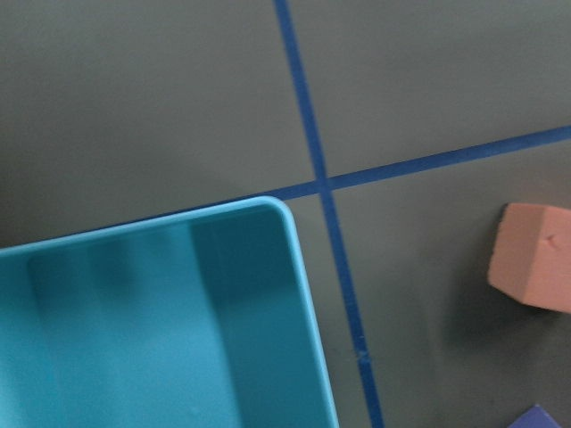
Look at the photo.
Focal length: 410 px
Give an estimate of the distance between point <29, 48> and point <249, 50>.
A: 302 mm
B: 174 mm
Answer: B: 174 mm
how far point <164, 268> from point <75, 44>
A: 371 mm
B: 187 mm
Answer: B: 187 mm
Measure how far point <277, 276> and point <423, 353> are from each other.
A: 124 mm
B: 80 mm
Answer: A: 124 mm
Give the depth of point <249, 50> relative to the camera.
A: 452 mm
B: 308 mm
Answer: B: 308 mm
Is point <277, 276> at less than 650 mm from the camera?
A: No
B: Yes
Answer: B: Yes
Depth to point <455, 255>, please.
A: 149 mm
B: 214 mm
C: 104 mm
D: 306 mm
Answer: D: 306 mm
